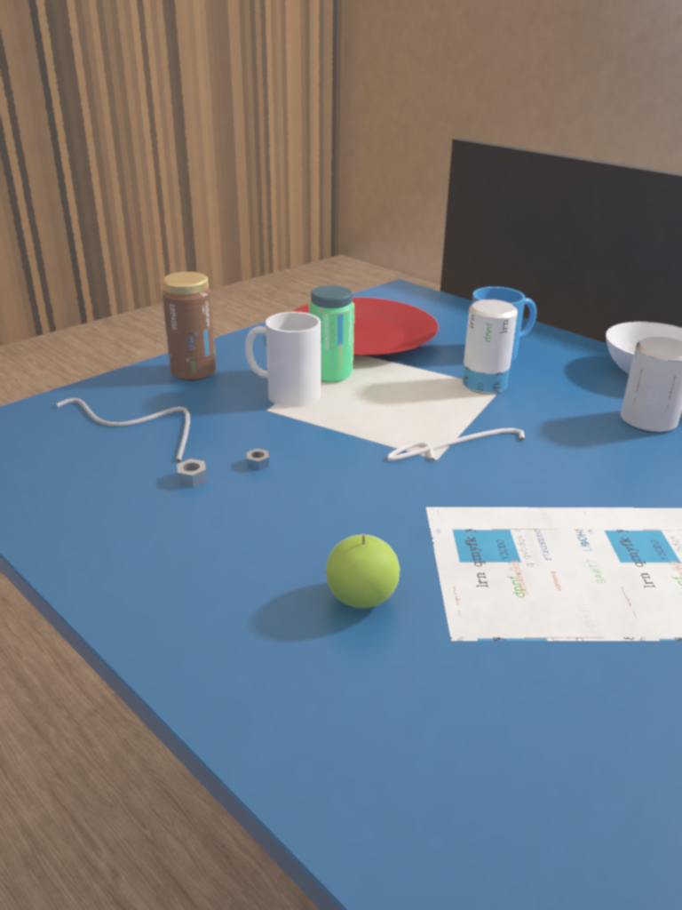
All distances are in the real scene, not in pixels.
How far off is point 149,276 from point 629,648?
3.529 m

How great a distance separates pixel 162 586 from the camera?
2.487ft

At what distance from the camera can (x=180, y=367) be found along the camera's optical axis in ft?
3.735

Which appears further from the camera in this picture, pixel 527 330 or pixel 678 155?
pixel 678 155

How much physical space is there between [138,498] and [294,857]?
46.9 centimetres

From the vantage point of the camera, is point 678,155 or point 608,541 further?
point 678,155

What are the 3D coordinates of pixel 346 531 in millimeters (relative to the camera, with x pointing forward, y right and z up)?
(838, 6, -83)

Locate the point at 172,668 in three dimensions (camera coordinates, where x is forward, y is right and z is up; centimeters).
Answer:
(66.6, -14.4, -18.2)

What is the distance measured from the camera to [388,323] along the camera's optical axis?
135.3 centimetres

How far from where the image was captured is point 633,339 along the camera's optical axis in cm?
123.9

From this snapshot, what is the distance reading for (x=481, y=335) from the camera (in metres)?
1.084

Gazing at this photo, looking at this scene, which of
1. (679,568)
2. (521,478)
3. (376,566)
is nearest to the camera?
(376,566)

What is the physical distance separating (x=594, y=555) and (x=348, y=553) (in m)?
0.275

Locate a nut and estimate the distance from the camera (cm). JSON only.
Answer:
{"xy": [192, 473], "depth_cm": 90.3}

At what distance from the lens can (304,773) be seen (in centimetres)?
57.9

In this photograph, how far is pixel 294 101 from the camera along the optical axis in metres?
4.056

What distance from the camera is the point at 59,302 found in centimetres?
356.4

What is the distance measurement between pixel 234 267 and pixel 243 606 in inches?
144.61
